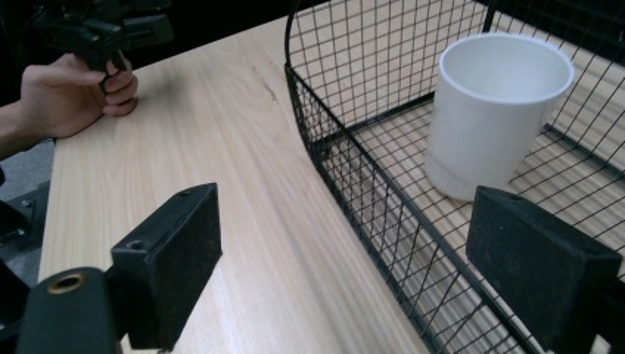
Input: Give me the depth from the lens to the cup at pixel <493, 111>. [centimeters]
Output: 17.6 cm
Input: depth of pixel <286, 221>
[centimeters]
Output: 27.5 cm
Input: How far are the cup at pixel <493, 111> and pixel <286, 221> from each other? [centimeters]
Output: 17.3 cm
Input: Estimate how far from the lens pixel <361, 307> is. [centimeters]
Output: 22.3 cm
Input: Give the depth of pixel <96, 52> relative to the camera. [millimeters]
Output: 301 mm
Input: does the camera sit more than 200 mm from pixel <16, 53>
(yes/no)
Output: Yes
